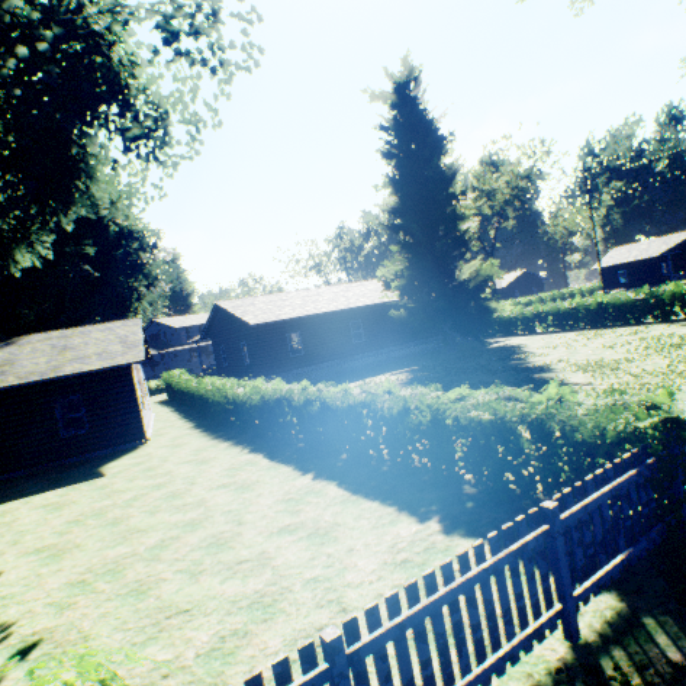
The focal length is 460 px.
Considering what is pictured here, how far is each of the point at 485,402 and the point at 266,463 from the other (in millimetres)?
7657

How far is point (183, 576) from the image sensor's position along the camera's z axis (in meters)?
7.49

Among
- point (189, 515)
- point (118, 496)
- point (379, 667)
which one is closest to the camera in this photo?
point (379, 667)

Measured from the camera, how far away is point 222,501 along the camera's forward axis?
10.8 metres

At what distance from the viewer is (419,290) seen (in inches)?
1298

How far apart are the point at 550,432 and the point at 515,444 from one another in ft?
2.28

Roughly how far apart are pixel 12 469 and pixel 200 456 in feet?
28.4

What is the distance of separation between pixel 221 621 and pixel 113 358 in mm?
15663

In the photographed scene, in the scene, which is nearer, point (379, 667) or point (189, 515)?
point (379, 667)

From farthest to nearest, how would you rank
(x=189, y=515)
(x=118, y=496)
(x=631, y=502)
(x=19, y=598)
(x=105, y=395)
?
1. (x=105, y=395)
2. (x=118, y=496)
3. (x=189, y=515)
4. (x=19, y=598)
5. (x=631, y=502)

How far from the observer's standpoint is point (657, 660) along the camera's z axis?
4154 millimetres

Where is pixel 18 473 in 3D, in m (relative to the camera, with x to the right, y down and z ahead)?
(-12.76, 5.14, 18.35)

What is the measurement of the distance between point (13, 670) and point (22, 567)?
3902mm

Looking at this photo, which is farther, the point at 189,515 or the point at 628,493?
the point at 189,515

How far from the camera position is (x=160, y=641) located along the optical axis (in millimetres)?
5880

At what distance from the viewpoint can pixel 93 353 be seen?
2008cm

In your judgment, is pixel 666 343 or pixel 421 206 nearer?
pixel 666 343

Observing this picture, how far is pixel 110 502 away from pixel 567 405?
11531mm

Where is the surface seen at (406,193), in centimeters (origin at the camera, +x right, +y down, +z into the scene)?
(438, -1019, 3169)

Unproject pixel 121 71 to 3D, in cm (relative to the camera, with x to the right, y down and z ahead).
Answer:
(-752, -919, 1582)

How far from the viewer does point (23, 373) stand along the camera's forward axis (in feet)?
60.1

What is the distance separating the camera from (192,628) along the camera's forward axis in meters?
6.03

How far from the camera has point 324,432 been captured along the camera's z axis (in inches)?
524
